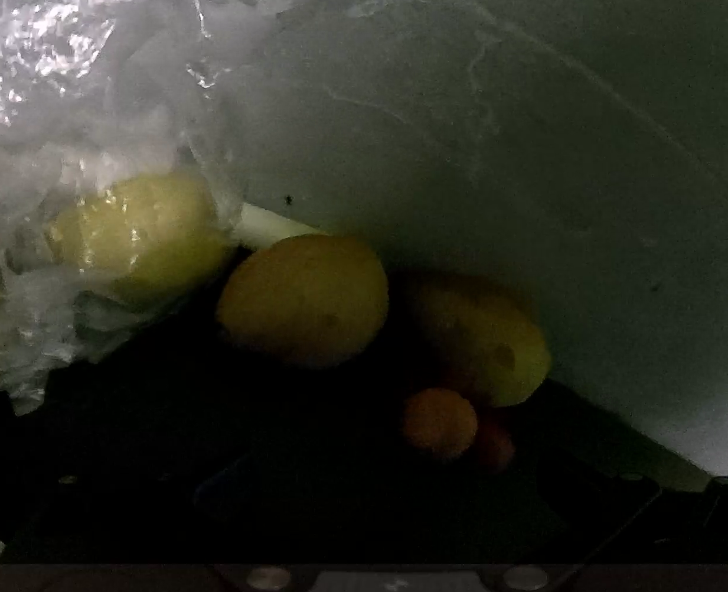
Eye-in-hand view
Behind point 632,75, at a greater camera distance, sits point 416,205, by 8.3 cm.
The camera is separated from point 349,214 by 23.8 cm.
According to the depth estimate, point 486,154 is 19.2 cm from the camera.
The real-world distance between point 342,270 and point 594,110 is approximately 13.1 cm.
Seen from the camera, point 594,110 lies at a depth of 15.9 cm.
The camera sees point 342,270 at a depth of 17.8 cm.
